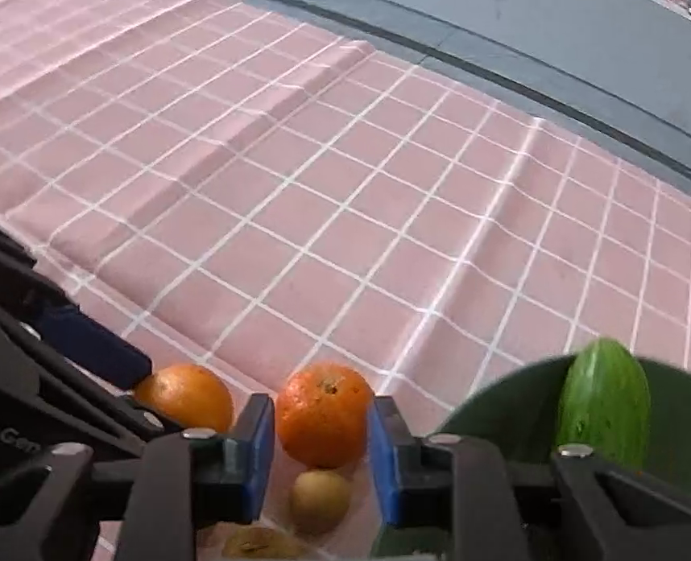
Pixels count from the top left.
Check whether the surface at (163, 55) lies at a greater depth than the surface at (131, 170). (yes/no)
Yes

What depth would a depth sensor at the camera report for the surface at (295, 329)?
The surface at (295, 329) sits about 0.296 m away.

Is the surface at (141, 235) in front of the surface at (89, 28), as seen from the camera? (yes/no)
Yes

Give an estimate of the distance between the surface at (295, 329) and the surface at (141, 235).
roughly 0.103 m

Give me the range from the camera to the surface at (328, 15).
It's 1.516 m away.

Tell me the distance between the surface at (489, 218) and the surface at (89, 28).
They're about 0.386 m apart.

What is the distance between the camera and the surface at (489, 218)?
It's 0.377 m away.

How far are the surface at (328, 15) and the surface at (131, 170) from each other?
They're about 1.330 m apart.

